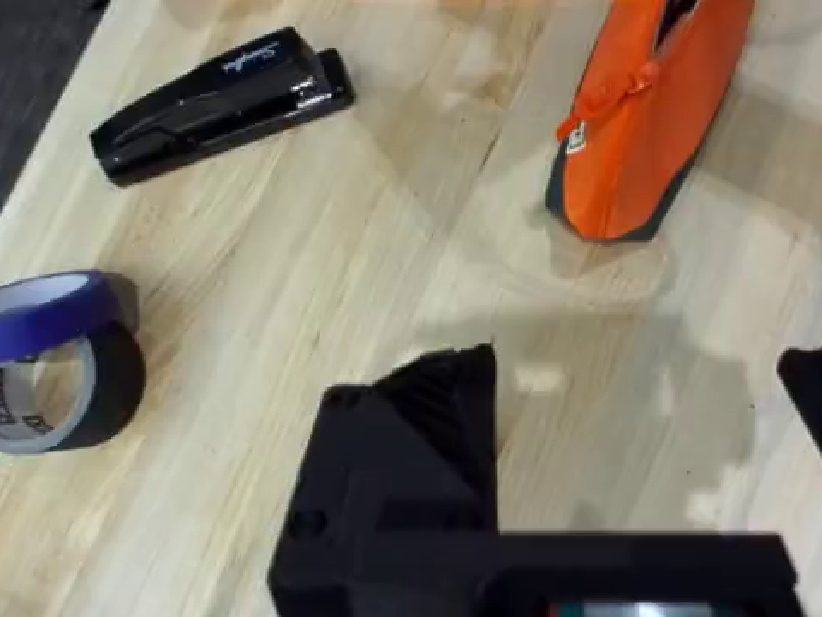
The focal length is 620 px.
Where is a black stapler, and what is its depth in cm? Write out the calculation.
Position in the image: (271, 84)
Opposite edges: (92, 147), (339, 59)
Size in pixels = sqrt((339 - 92)**2 + (147 - 59)**2) = 262 px
True size ~ 17.5 cm
Distance from the camera = focal length * true size / size in pixels = 620 * 17.5 / 262 = 41.4 cm
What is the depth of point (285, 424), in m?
0.421
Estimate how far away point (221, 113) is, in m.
0.420
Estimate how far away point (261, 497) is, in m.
0.416
